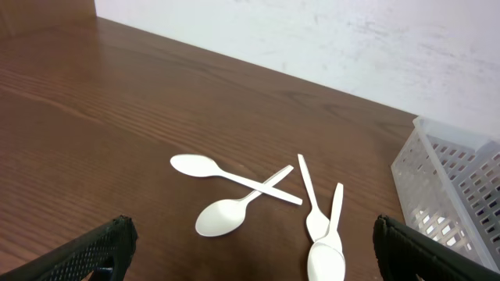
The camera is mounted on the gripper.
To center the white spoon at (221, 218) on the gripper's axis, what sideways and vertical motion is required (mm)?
30 to the left, 112 down
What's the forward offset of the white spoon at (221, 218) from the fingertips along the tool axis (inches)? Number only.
5.0
